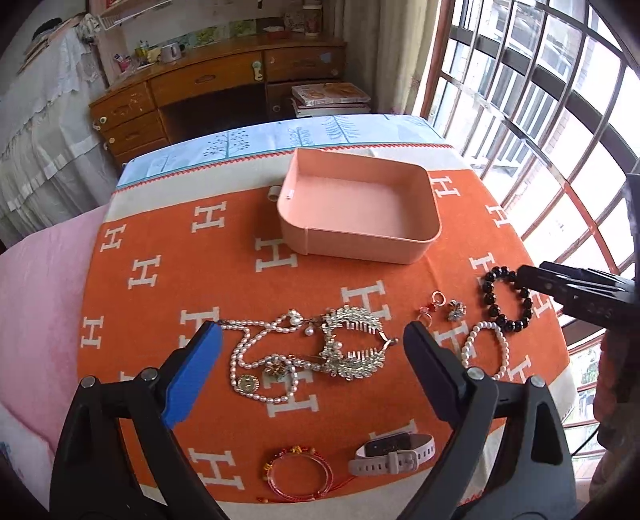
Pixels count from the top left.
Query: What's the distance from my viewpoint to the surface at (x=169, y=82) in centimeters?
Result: 77.3
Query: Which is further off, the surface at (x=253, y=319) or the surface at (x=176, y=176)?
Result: surface at (x=176, y=176)
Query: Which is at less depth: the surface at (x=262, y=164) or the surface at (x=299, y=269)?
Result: surface at (x=299, y=269)
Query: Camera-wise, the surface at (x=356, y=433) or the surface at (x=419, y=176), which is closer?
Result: surface at (x=356, y=433)
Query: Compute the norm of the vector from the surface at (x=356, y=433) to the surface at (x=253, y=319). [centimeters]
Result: 15.4
